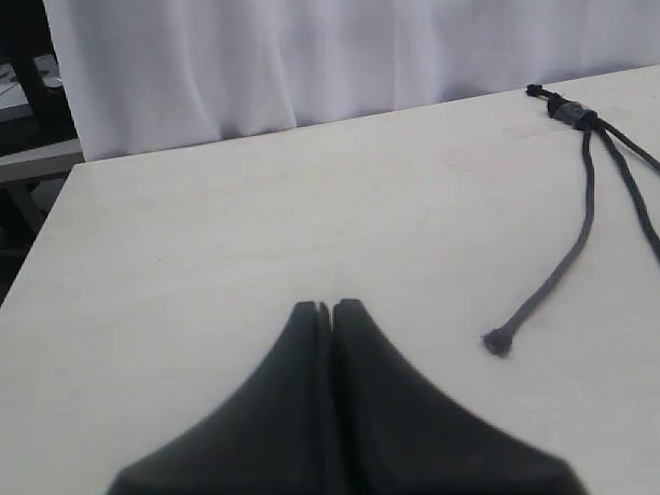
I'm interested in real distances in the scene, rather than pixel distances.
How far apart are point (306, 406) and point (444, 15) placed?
643 mm

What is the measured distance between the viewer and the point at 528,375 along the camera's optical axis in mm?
329

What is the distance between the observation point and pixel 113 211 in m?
0.55

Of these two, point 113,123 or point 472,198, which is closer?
point 472,198

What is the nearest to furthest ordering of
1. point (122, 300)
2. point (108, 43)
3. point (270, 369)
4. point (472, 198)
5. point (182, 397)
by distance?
point (270, 369) → point (182, 397) → point (122, 300) → point (472, 198) → point (108, 43)

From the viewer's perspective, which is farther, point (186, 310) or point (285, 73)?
point (285, 73)

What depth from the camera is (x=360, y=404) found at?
0.248 feet

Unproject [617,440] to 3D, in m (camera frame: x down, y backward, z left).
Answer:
(0.102, -0.290, -0.152)

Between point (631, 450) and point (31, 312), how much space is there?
425 millimetres

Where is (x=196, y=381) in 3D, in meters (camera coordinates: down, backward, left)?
(0.088, -0.355, 0.088)

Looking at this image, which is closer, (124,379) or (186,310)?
(124,379)

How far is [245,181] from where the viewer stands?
569 millimetres

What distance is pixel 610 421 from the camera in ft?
0.98

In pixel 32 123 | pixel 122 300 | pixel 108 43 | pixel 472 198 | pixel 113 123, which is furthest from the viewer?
pixel 32 123

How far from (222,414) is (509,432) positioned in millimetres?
266

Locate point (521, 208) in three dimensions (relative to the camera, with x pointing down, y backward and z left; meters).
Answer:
(-0.034, -0.470, -0.169)

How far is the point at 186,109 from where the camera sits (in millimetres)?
632

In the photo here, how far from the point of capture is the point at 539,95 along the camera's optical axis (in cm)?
65.8

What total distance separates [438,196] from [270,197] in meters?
0.17

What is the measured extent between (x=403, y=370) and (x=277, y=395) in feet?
0.07

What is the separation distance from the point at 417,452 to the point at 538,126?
23.68 inches

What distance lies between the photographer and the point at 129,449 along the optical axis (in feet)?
1.05

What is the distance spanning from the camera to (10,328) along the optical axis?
41.9cm
